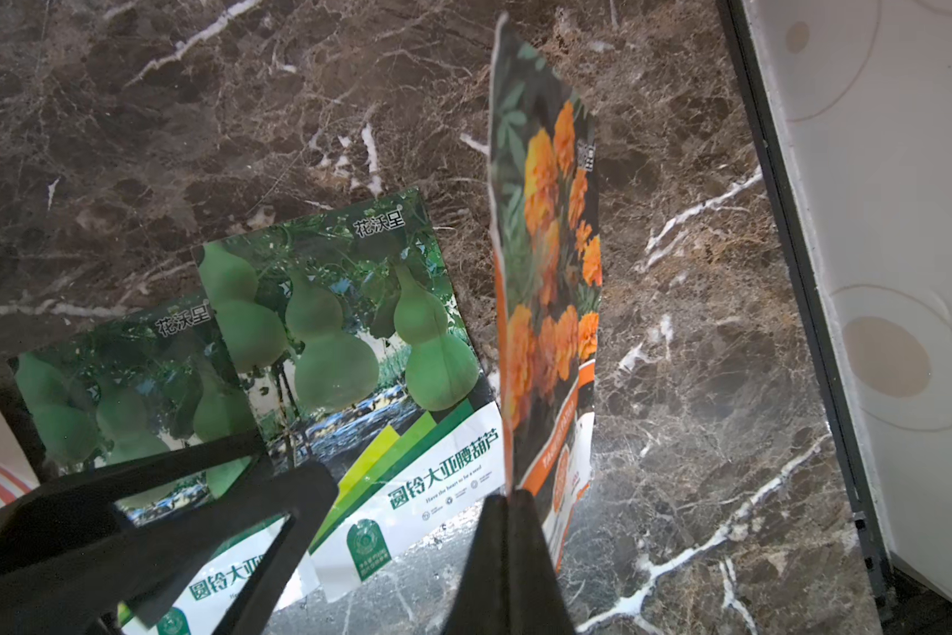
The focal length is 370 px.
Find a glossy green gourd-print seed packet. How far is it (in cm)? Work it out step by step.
Position in the image: (330, 292)
Endpoints: (302, 217), (425, 534)
Span in pixels = √((425 − 302)² + (534 − 217)²) = 340 px
Physical span ≈ 18.9 cm
Distance from the camera = focal length × physical span ÷ span in pixels = 370 × 18.9 ÷ 340 = 20.6 cm
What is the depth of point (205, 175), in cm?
21.0
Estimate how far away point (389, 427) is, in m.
0.214
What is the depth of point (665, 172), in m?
0.233
